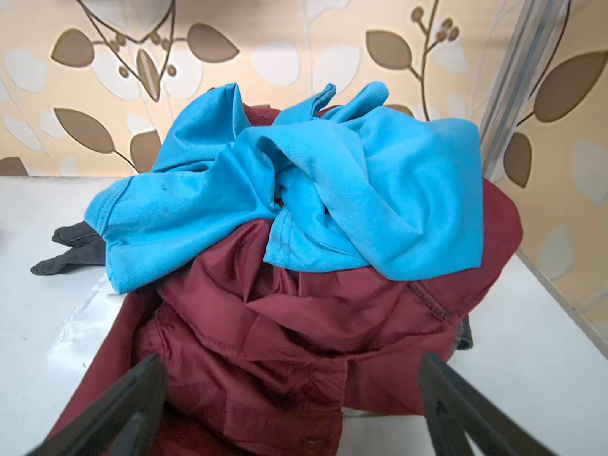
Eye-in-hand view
Query: Is pixel (204, 119) less than 15 cm from the camera? (yes/no)
Result: no
Query: Is pixel (473, 342) less than 12 cm from the camera? (yes/no)
Result: no
Query: Is pixel (437, 87) less than 80 cm from the camera? (yes/no)
Result: yes
Query: Is pixel (317, 205) less than 8 cm from the camera? (yes/no)
Result: no
Query: Is pixel (415, 391) less than 9 cm from the camera? (yes/no)
Result: no
